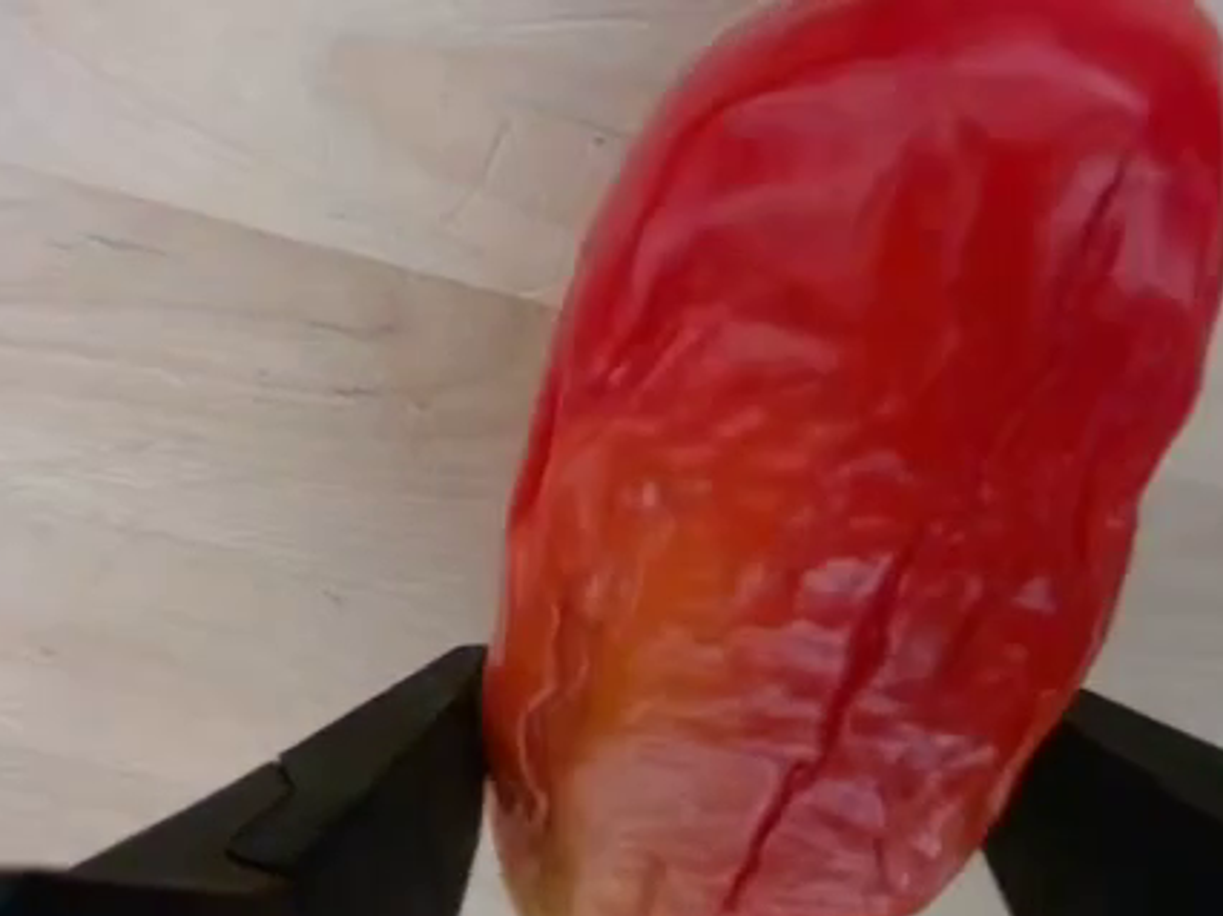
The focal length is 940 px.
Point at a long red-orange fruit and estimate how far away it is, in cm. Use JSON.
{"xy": [871, 386], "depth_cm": 6.7}
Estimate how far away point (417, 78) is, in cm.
10.7
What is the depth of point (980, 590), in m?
0.073
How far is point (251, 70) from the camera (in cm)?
10.7
